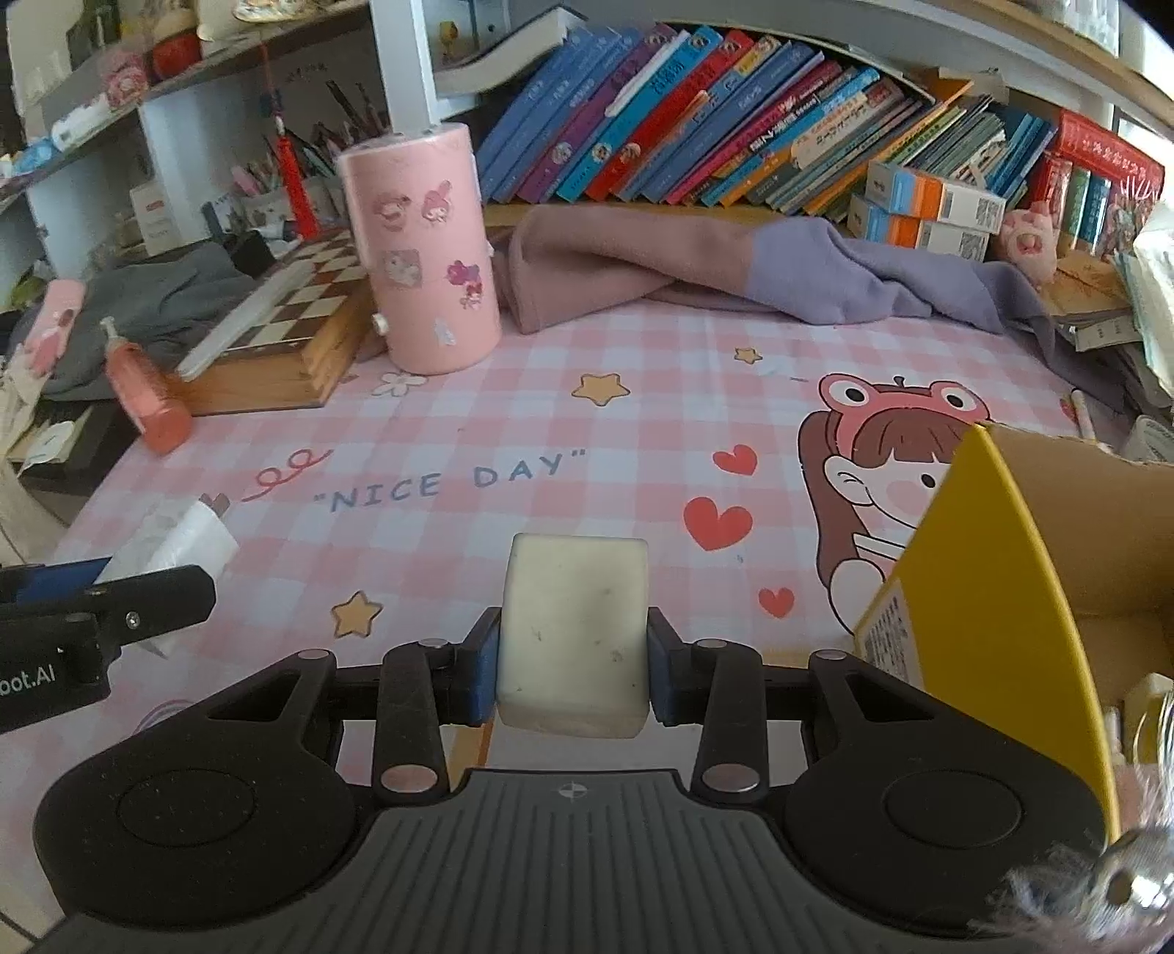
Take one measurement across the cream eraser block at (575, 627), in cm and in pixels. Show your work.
Real size: about 4.7 cm
Edge pixels: (571, 736), (579, 536)
Size in the image = sqrt((579 - 571)^2 + (736 - 536)^2) = 200 px
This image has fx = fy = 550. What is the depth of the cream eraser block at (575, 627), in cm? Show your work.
Depth = focal length * real size / size in the image = 550 * 4.7 / 200 = 12.9 cm
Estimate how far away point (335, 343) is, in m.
0.354
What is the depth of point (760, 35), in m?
0.345
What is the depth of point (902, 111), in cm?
35.4
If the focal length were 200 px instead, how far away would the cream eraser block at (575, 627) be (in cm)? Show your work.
Depth = focal length * real size / size in the image = 200 * 4.7 / 200 = 4.7 cm
